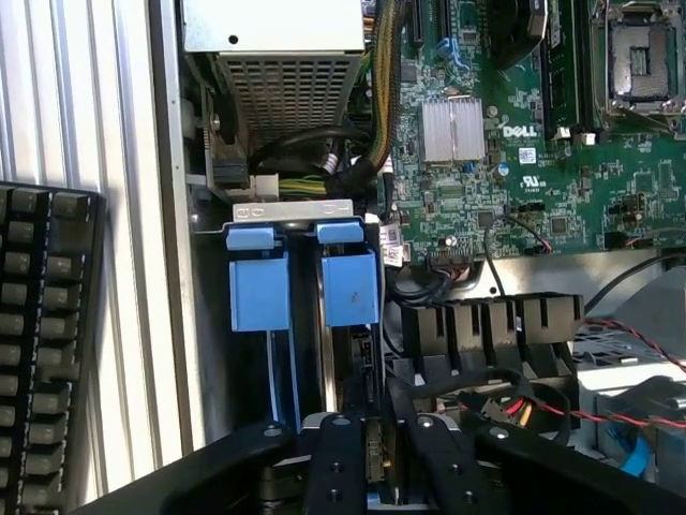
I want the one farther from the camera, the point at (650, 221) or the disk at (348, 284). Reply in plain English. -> The point at (650, 221) is the more distant one.
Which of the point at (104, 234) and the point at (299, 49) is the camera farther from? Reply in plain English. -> The more distant is the point at (104, 234).
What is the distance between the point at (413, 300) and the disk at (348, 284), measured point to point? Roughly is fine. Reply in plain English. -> ~14cm
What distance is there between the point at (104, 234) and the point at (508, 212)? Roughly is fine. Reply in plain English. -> Straight line: 29cm.
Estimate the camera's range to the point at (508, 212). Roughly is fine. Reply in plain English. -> About 31cm.
